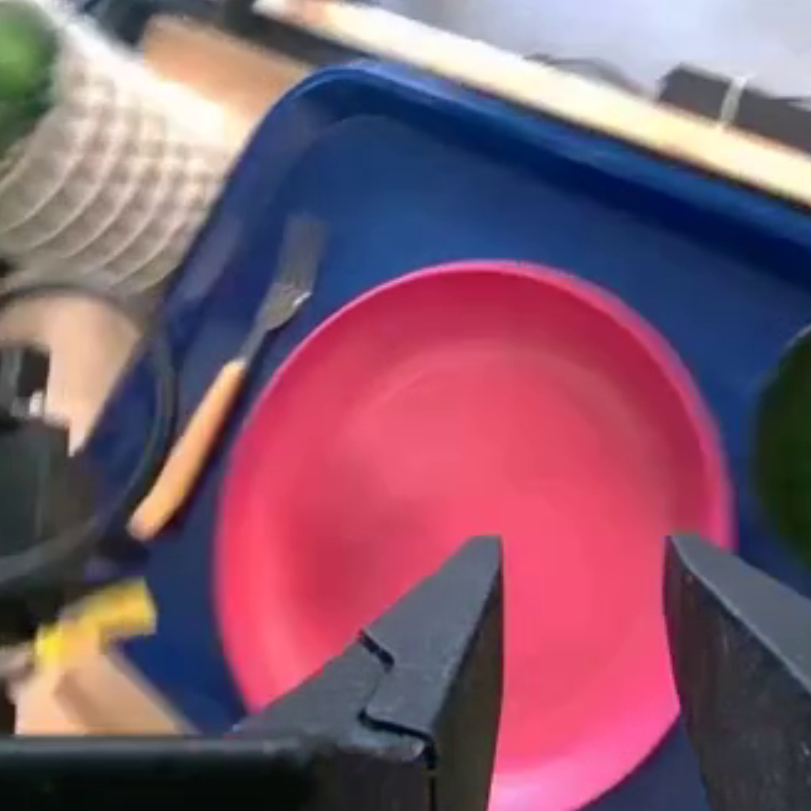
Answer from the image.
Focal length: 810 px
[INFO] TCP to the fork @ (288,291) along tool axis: 36.6 cm
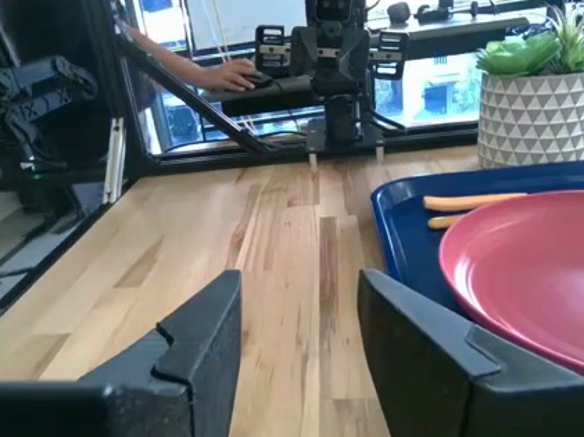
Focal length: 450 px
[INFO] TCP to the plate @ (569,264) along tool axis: 23.8 cm
